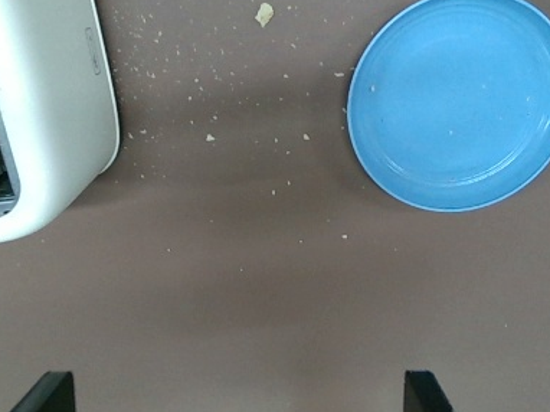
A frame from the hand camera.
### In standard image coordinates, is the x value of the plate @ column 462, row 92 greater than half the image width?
yes

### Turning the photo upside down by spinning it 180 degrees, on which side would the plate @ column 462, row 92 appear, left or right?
left

